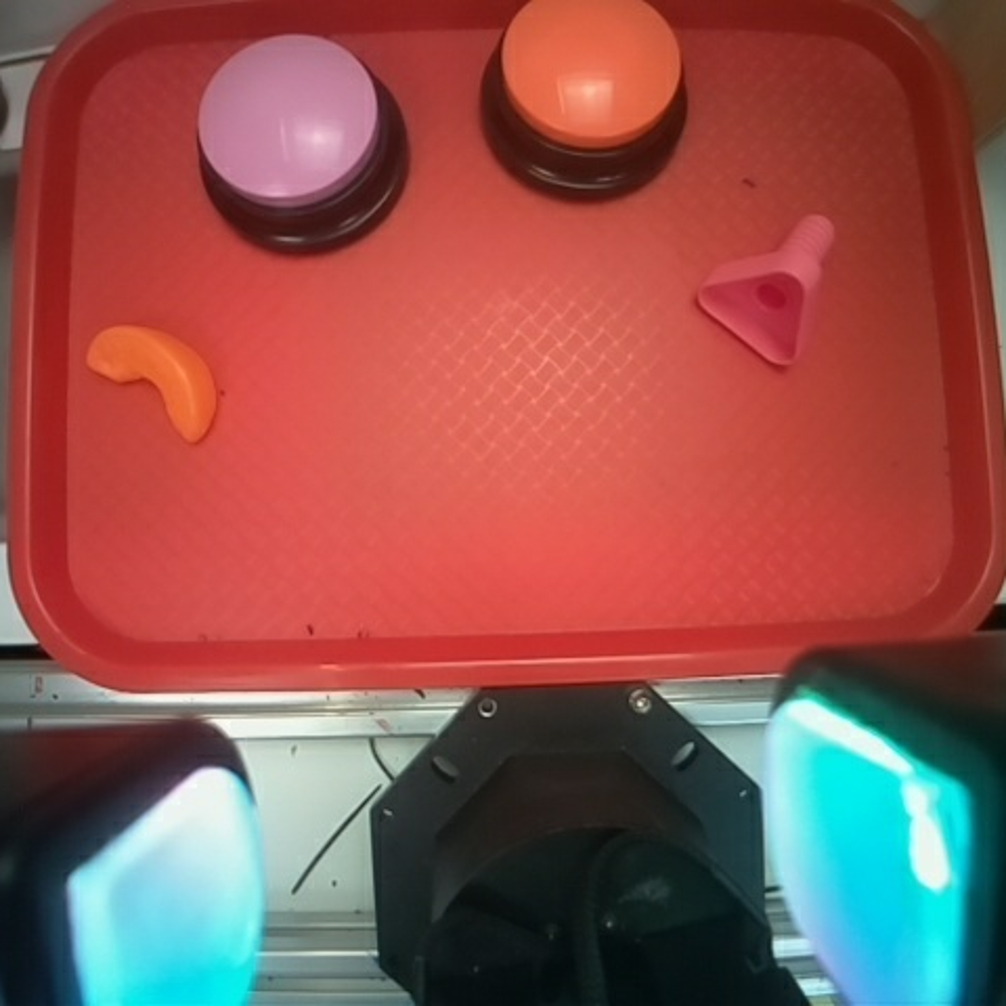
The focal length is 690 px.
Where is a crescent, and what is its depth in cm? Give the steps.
Position in the image: (179, 369)
Endpoints: (104, 330), (214, 414)
Apparent span = sqrt((214 - 104)^2 + (414 - 330)^2) = 138 px
Physical span: about 5.7 cm
Depth = focal length * physical span / apparent span = 690 * 5.7 / 138 = 28.5 cm
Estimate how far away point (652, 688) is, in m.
0.264
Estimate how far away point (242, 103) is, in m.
0.254
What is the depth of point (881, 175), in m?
0.290
